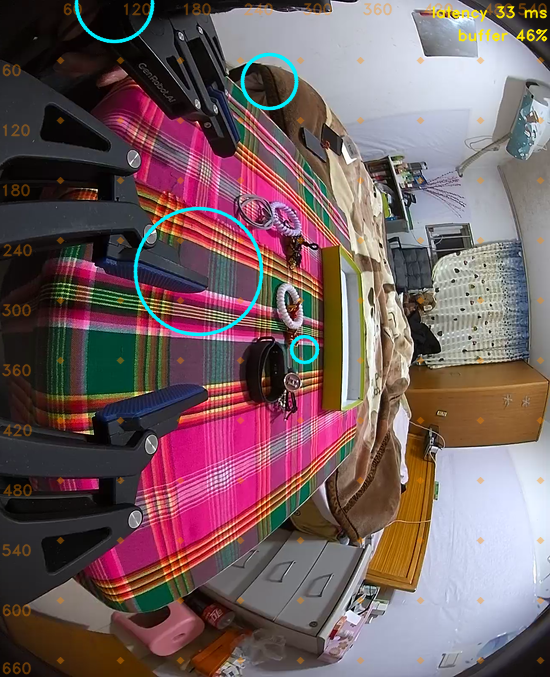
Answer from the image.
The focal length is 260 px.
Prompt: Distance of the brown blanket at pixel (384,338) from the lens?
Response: The range from the camera to the brown blanket at pixel (384,338) is 120.4 cm.

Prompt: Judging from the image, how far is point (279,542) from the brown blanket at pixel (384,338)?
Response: The distance from point (279,542) to the brown blanket at pixel (384,338) is 103.5 cm.

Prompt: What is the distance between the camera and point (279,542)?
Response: Looking through the camera, point (279,542) is about 75.0 cm away.

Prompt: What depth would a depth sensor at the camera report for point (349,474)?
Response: Seen from the camera, point (349,474) lies at a depth of 74.7 cm.

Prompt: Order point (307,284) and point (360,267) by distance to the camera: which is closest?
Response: Between point (307,284) and point (360,267), the one that comes first in depth is point (307,284).

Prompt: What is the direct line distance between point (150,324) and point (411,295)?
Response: distance from point (150,324) to point (411,295) is roughly 277.8 cm

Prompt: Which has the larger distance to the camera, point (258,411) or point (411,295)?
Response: Of point (258,411) and point (411,295), the one farther from the camera is point (411,295).

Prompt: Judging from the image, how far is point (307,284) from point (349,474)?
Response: The estimated distance from point (349,474) to point (307,284) is 68.4 cm.

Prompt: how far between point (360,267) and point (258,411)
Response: The distance from point (360,267) to point (258,411) is 83.1 cm.

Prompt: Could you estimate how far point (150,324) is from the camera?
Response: The photo places point (150,324) at a depth of 16.3 cm.

